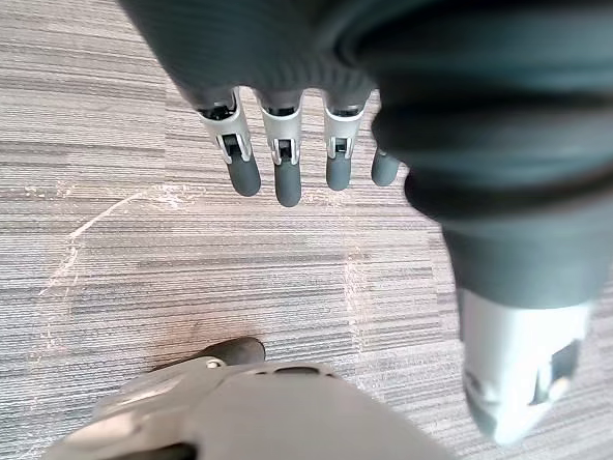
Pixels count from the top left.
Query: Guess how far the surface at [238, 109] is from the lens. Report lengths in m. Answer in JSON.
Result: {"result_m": 0.124}
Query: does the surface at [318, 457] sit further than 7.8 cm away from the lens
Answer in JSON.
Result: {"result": true}
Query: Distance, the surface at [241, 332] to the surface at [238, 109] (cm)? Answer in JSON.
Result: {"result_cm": 45.4}
